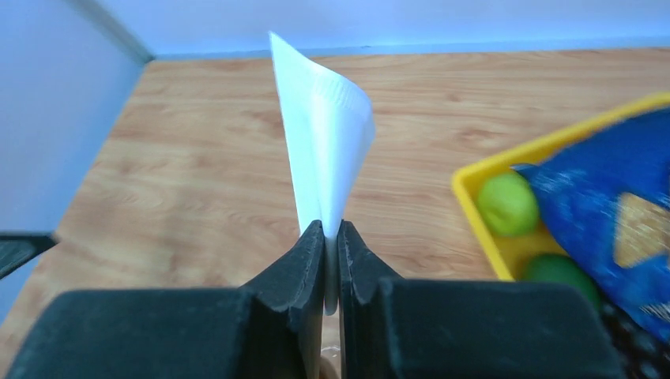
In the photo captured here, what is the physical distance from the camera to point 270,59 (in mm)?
669

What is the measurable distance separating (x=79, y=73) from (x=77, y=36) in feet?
0.244

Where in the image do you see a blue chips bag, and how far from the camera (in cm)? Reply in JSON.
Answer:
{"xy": [612, 209], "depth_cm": 28.5}

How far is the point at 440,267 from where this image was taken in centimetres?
41.4

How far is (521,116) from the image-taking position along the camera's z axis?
459mm

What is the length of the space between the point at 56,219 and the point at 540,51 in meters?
0.943

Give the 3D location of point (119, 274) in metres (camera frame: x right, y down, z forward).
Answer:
(-0.358, 0.147, 0.569)

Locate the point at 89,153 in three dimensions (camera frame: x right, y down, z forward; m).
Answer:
(-0.538, -0.076, 0.748)

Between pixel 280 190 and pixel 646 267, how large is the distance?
428mm

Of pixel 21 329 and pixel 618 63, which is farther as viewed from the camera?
pixel 21 329

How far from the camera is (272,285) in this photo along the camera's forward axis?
7.8 centimetres

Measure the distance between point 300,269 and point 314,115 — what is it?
56mm

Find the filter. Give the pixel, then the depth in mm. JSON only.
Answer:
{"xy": [324, 154], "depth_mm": 118}

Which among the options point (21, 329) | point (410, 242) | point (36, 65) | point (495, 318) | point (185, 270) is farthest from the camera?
point (36, 65)

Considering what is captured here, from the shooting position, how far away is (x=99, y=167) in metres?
0.701

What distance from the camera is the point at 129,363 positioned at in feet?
0.098

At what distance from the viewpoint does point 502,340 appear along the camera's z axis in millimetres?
31

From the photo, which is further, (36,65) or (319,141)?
(36,65)

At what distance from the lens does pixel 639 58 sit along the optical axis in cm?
44.1
